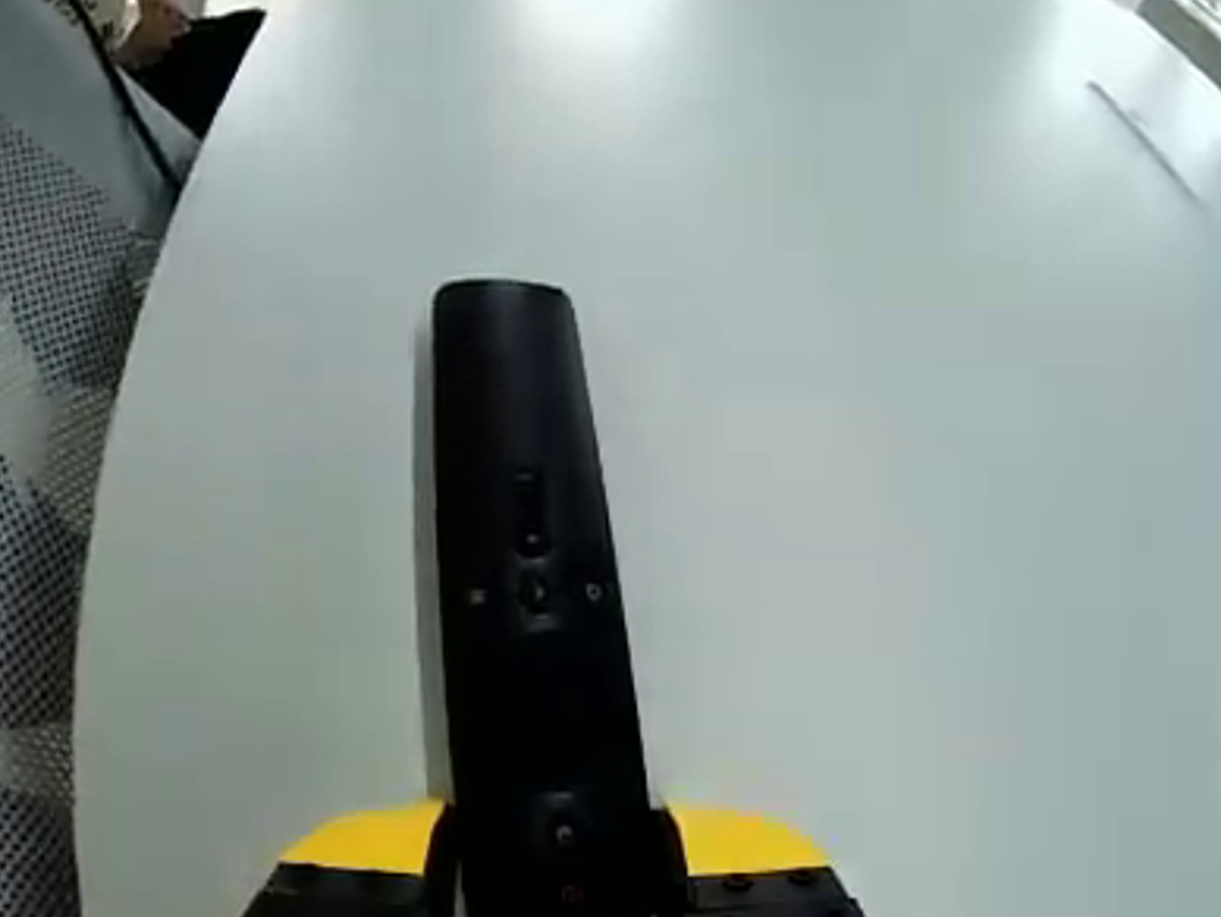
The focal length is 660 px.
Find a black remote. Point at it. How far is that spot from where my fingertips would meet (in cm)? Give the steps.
Where the fingertips would meet: at (611, 779), depth ≈ 12.8 cm
Black remote: at (557, 824), depth ≈ 10.9 cm
Forward = object depth − fingertip depth = 10.9 − 12.8 = -1.9 cm
Right of the fingertips ≈ -1.1 cm
Down from the fingertips ≈ 0.1 cm
Straight-line distance = √(forward² + right² + down²) = √((-1.9)² + (-1.1)² + 0.1²) = 2.2 cm
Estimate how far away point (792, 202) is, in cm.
20.2
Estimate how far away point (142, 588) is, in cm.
14.7
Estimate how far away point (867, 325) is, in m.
0.18
